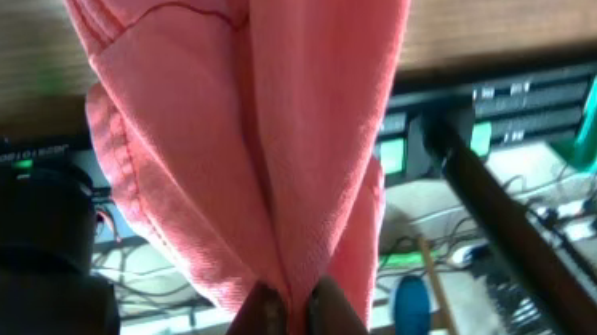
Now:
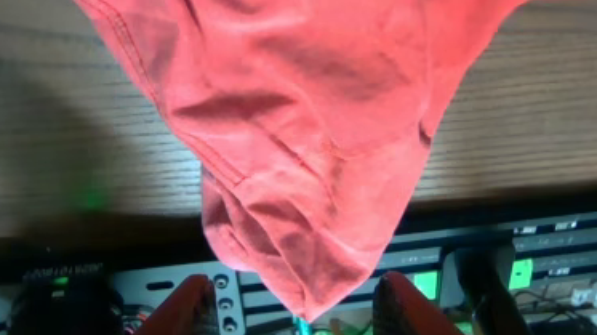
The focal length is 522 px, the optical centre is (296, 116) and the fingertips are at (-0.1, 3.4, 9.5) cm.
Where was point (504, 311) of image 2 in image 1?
[470, 163]
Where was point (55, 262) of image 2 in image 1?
[16, 146]
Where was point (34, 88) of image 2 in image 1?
out of view
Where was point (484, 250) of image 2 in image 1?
[446, 113]
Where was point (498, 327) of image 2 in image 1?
[465, 175]
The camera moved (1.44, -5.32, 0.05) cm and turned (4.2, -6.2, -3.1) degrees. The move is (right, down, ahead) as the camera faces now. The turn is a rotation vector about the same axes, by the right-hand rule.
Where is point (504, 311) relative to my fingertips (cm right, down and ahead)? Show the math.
In image 1: (470, 163)
Lens distortion: small
Without the rotation = (470, 163) rotated by (-4.2, 6.2, 3.1) degrees = (533, 216)
Shift in y = 216 - 311 = -95 px
Pixels from centre = 216 - 116 = 100 px
Depth = (focal length * move down - pixels from centre * move ahead) / shift = (522 * (-5.32) - 100 * 0.05) / (-95) = (-2777.04 - 5) / (-95) = -2782.04 / (-95) = 29.3 cm
Right of the camera ≈ 11.8 cm
Down from the camera ≈ 11.1 cm
Offset = (right, down, depth) - fingertips = (11.8, 11.1, 29.3) - (-0.1, 3.4, 9.5) = (11.9, 7.7, 19.8) cm
Between the fingers? no
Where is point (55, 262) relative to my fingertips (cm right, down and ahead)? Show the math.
In image 1: (16, 146)
Lens distortion: small
Without the rotation = (16, 146) rotated by (-4.2, 6.2, 3.1) degrees = (82, 169)
Shift in y = 169 - 262 = -93 px
Pixels from centre = 169 - 116 = 53 px
Depth = (focal length * move down - pixels from centre * move ahead) / shift = (522 * (-5.32) - 53 * 0.05) / (-93) = (-2777.04 - 2.65) / (-93) = -2779.69 / (-93) = 29.9 cm
Right of the camera ≈ -14.0 cm
Down from the camera ≈ 8.4 cm
Offset = (right, down, depth) - fingertips = (-14.0, 8.4, 29.9) - (-0.1, 3.4, 9.5) = (-13.9, 5.0, 20.4) cm
Between the fingers? no
